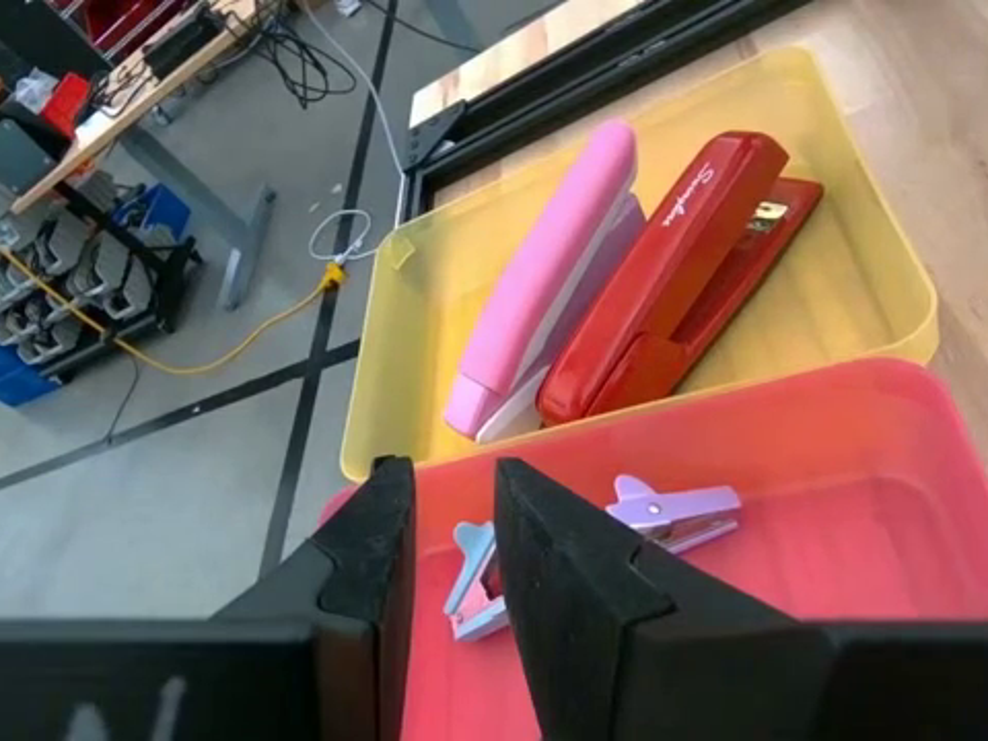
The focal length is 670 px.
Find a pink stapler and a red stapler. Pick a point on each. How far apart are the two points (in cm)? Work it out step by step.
Pink stapler: pixel (577, 245), depth ~ 33.1 cm
Red stapler: pixel (731, 213), depth ~ 30.1 cm
Offset across the image ~ 6.3 cm
Depth offset = 33.1 - 30.1 = 3.0 cm
Total distance = sqrt(offset across the image**2 + depth offset**2) = sqrt(6.3**2 + 3.0**2) = 7.0 cm
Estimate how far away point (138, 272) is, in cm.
285.7
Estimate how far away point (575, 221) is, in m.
0.33
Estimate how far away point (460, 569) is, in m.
0.34
